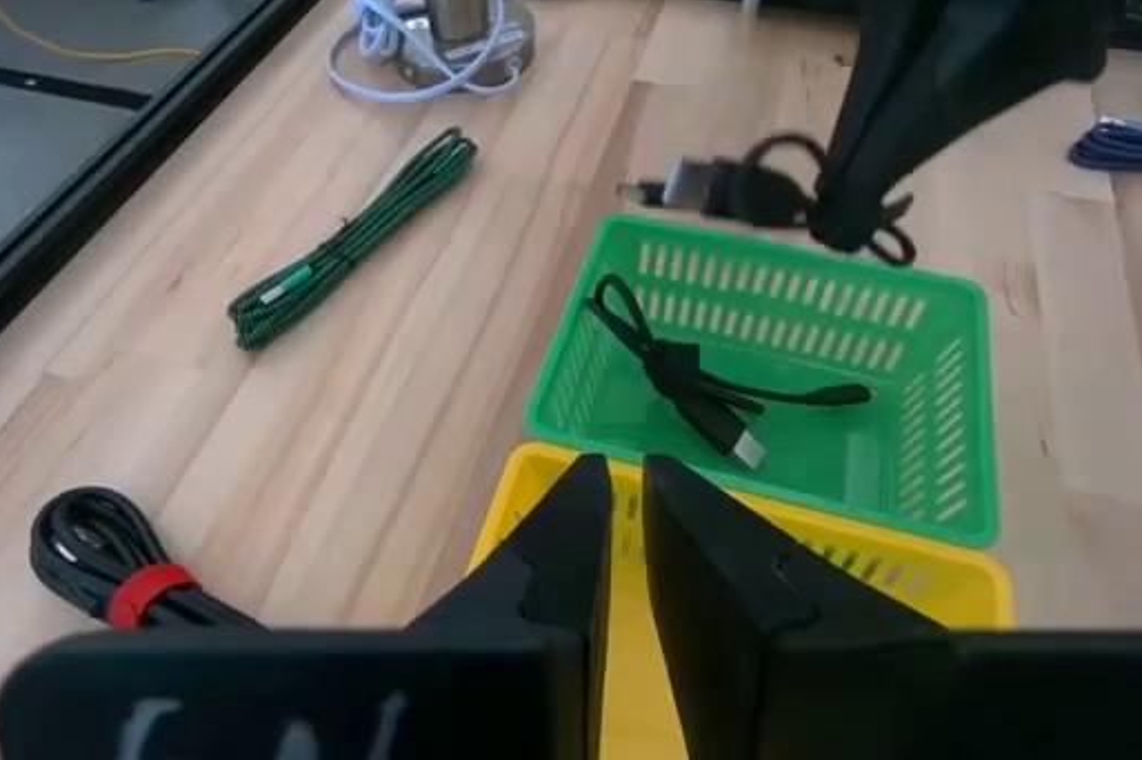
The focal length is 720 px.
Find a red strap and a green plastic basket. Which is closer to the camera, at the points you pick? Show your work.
Red strap: at (161, 578), depth ≈ 24.5 cm
Green plastic basket: at (803, 318), depth ≈ 30.5 cm
Depths: 24.5 < 30.5
Closer: red strap
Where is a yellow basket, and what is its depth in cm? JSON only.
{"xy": [945, 581], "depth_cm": 21.6}
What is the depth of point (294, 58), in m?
0.480
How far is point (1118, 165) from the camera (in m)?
0.398
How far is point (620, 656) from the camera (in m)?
0.249
